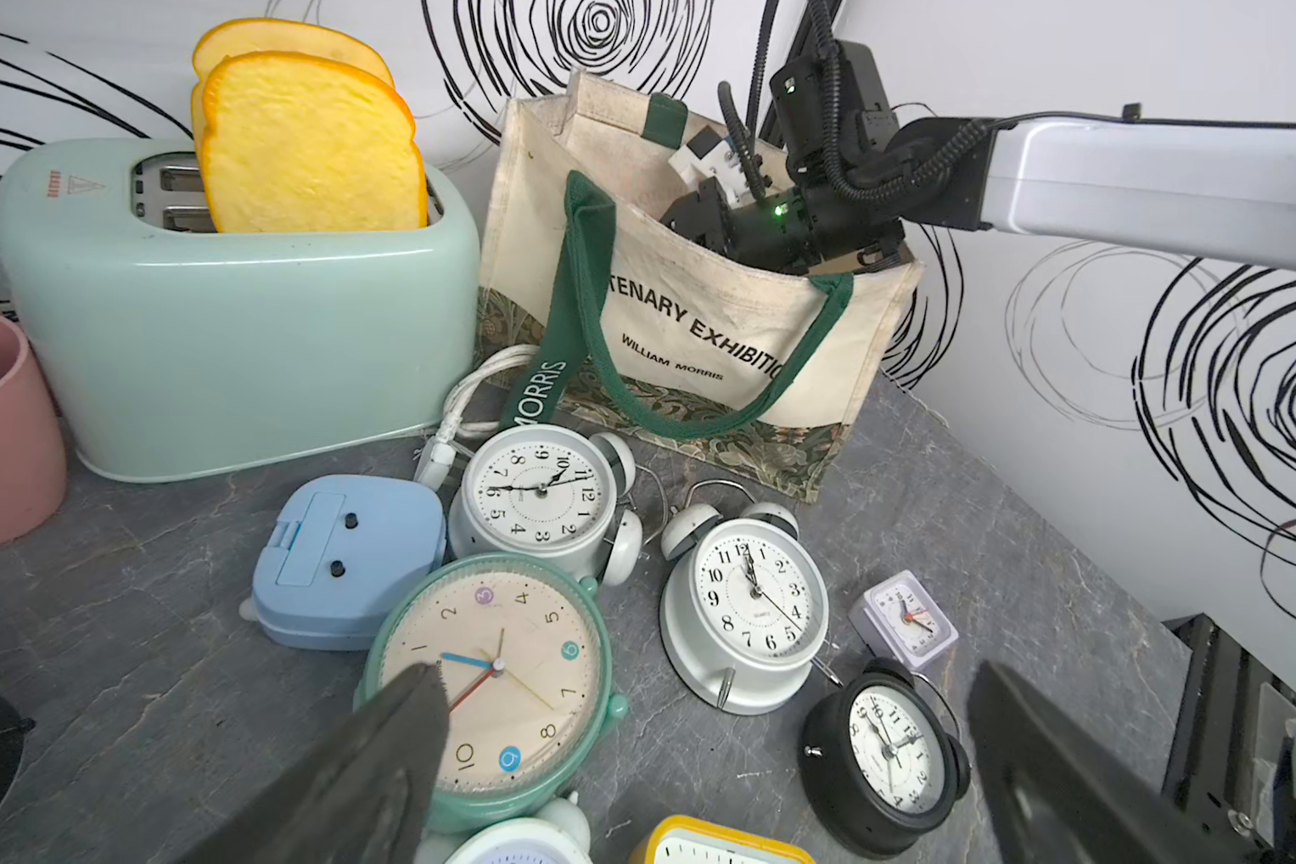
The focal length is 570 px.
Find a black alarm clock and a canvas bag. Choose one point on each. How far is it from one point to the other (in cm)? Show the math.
Black alarm clock: at (882, 763), depth: about 34.9 cm
Canvas bag: at (712, 356), depth: about 40.3 cm
Gap across the image: about 25.6 cm
Depth gap = 40.3 - 34.9 = 5.4 cm
Straight-line distance = sqrt(gap across the image^2 + depth gap^2) = sqrt(25.6^2 + 5.4^2) = 26.2 cm
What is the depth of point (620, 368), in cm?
43.7
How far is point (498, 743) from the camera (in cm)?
28.3
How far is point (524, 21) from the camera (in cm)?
52.7
